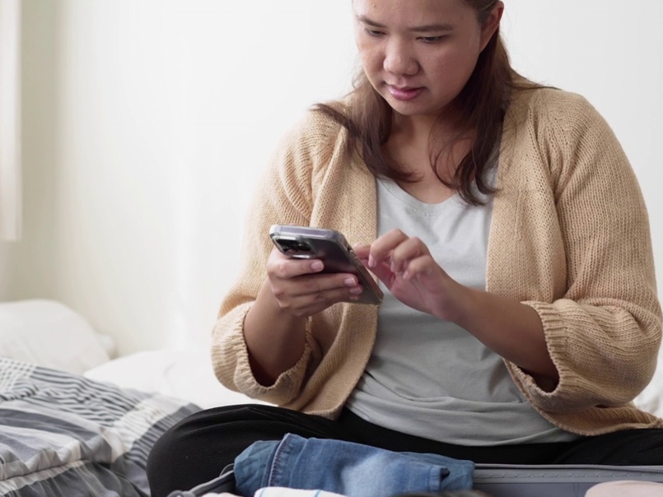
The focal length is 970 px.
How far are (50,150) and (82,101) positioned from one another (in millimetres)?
156

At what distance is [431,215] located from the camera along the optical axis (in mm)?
1199

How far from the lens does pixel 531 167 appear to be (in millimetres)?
1179

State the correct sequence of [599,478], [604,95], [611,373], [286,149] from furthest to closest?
[604,95] → [286,149] → [611,373] → [599,478]

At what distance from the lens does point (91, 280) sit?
2.56 m

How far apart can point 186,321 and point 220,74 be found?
0.63 m

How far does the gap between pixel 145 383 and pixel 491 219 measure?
3.51 ft

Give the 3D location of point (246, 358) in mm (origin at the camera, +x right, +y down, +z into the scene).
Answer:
(-100, 129, 1147)

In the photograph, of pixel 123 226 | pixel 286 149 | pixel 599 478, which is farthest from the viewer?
pixel 123 226

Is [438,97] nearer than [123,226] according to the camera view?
Yes

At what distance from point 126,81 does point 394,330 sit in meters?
1.55

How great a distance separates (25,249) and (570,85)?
1.45 metres

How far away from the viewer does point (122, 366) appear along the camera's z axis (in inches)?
83.3

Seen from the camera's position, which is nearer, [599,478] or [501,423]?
[599,478]

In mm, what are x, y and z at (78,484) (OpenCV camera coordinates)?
(-340, 318, 1317)

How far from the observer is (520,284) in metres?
1.13

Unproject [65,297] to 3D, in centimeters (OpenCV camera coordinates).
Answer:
(-70, 13, 258)

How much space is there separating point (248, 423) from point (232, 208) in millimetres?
1401

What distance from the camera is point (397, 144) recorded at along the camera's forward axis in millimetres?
1281

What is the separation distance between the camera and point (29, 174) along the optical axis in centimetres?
257

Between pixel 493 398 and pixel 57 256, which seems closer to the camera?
pixel 493 398

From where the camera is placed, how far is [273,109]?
2.39 metres

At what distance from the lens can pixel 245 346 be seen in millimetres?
1153
